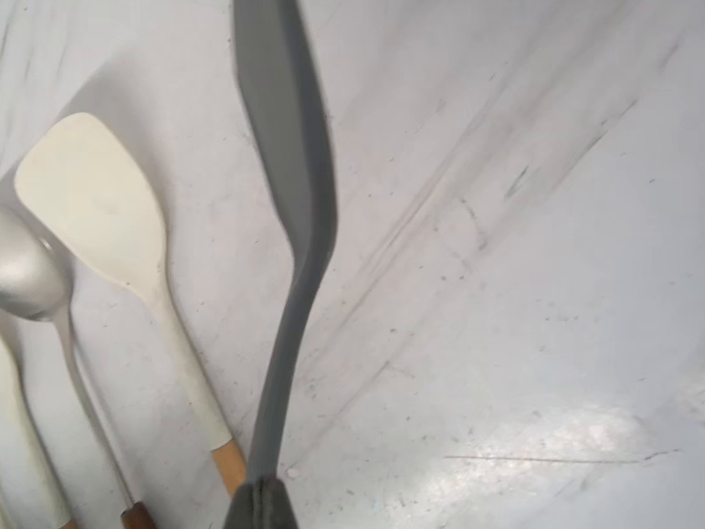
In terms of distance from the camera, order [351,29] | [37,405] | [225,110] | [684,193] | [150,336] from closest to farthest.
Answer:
[684,193]
[351,29]
[225,110]
[150,336]
[37,405]

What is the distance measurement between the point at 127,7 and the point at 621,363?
1.133 feet

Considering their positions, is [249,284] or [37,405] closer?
[249,284]

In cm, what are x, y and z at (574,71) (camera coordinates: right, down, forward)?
(9.6, -8.1, 22.1)

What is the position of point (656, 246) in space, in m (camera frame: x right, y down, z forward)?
(0.127, -0.008, 0.224)

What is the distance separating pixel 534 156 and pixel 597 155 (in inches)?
0.95

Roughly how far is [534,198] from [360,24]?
0.398 feet

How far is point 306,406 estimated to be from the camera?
11.05 inches

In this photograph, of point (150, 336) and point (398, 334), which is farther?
point (150, 336)

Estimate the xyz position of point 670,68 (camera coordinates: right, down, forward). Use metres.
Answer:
(0.127, -0.076, 0.214)

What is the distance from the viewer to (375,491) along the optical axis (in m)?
0.28

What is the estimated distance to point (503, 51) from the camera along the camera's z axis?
0.23 m

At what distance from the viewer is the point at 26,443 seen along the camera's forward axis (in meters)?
0.35

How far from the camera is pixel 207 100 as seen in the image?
270 millimetres

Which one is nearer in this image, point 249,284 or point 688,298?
point 688,298

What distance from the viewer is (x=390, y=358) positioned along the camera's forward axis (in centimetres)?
26.2

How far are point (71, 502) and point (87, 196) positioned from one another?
0.878 feet

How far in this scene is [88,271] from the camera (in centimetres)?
31.7

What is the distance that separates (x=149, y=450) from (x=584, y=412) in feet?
0.94

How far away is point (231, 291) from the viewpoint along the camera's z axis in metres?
0.28

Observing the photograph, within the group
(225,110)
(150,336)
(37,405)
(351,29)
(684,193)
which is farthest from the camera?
(37,405)

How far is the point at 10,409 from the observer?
352 millimetres

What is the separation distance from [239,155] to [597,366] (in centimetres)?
21.5
